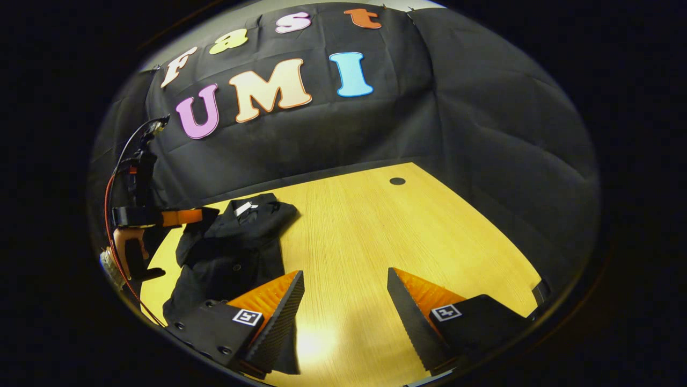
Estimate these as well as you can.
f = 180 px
What's the camera's distance to the spot at (433, 320) (cm)? Reply in plain English.
The camera is 6.2 centimetres from the spot at (433, 320).

Distance from camera to the spot at (354, 114) minus distance to the spot at (323, 313): what is it (cm)? Reply in plain English.
The spot at (354, 114) is farther by 46.4 centimetres.

How far back from the lens is the garment at (236, 242) (cm)? Reply in plain English.
That's 35.1 centimetres.

